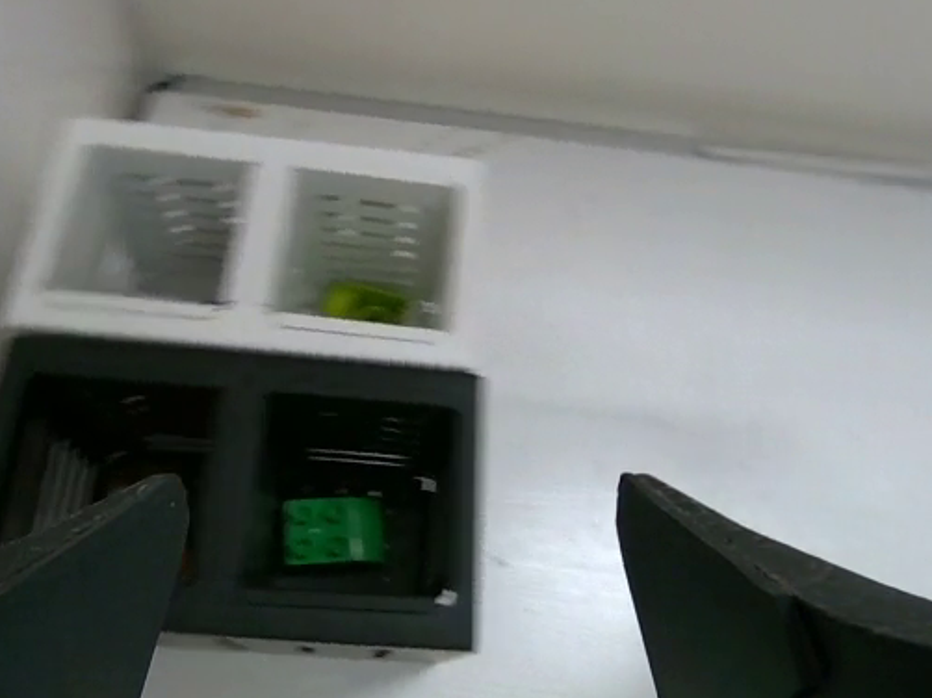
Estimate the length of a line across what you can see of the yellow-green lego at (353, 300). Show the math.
Real size: about 4.7 cm
Opposite edges: (323, 296), (407, 308)
Size in pixels = sqrt((407 - 323)^2 + (308 - 296)^2) = 85 px
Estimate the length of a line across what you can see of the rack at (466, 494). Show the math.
Real size: about 10.7 cm
Opposite edges: (209, 635), (232, 352)
Size in pixels = sqrt((232 - 209)^2 + (635 - 352)^2) = 284 px
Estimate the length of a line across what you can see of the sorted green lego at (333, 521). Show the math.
Real size: about 3.1 cm
Opposite edges: (333, 498), (335, 563)
Size in pixels = sqrt((335 - 333)^2 + (563 - 498)^2) = 65 px
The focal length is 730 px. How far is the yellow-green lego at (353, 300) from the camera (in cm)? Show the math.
Depth = focal length * real size / size in pixels = 730 * 4.7 / 85 = 40.4 cm
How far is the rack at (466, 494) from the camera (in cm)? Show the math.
Depth = focal length * real size / size in pixels = 730 * 10.7 / 284 = 27.5 cm
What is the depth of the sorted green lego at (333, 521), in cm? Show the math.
Depth = focal length * real size / size in pixels = 730 * 3.1 / 65 = 34.8 cm
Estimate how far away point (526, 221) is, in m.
0.482
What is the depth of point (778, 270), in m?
0.487
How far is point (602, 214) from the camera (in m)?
0.491
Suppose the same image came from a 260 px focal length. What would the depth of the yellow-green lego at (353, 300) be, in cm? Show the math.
Depth = focal length * real size / size in pixels = 260 * 4.7 / 85 = 14.4 cm
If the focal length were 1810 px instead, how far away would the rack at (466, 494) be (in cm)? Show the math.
Depth = focal length * real size / size in pixels = 1810 * 10.7 / 284 = 68.2 cm
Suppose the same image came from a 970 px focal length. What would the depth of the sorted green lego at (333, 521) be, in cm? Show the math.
Depth = focal length * real size / size in pixels = 970 * 3.1 / 65 = 46.3 cm
